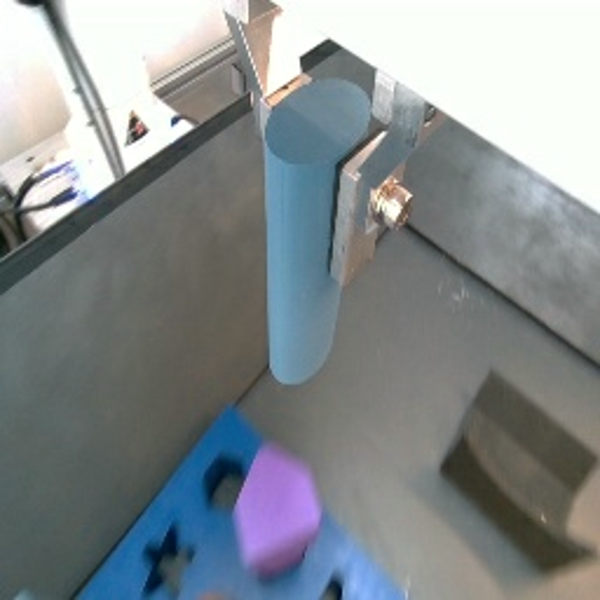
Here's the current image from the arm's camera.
Of the two, the spot at (479, 303) and the spot at (303, 284), which one is farther back?
=> the spot at (479, 303)
Give the range difference of the spot at (437, 401) relative to the spot at (362, 242).
=> approx. 32cm
Tell me: the spot at (291, 544) or the spot at (547, 195), which is nearer the camera?
=> the spot at (291, 544)
